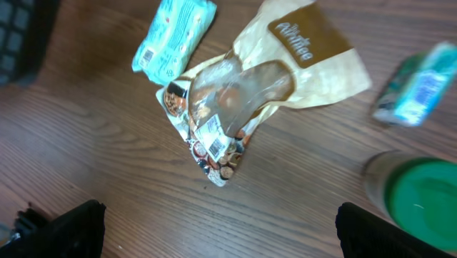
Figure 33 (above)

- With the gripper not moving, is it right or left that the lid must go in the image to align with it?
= left
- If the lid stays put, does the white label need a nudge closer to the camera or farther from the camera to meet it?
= closer
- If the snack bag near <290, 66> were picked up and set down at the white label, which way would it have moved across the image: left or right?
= left
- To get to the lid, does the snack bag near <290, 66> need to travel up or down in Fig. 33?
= down
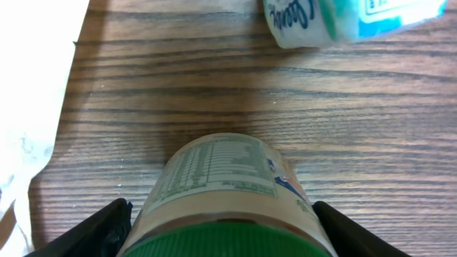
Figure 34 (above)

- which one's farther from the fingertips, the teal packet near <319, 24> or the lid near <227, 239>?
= teal packet
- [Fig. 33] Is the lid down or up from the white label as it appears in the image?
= down
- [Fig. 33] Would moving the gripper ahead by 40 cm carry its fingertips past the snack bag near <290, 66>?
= yes
